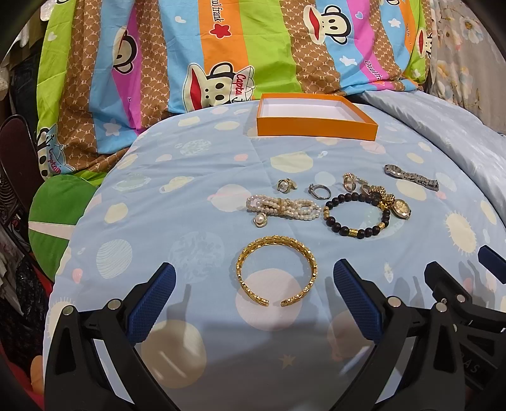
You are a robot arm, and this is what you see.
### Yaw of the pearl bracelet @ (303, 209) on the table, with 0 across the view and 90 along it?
approximately 9°

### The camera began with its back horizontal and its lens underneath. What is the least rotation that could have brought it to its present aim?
approximately 45°

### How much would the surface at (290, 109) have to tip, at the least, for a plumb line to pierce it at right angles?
approximately 2°

